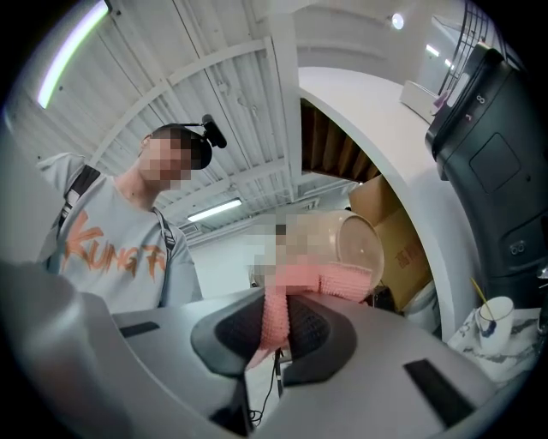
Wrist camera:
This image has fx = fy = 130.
Q: How far away from the viewer does the cloth @ x=295, y=287 sit in centimeters? No need to be exact. Number only.
A: 10
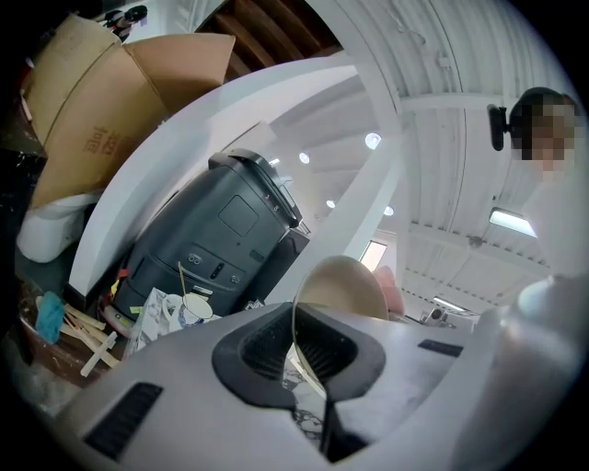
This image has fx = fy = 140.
Q: How far away from the viewer does the bowl @ x=340, y=285 sit in centimeters? No need to be exact. Number only.
A: 14
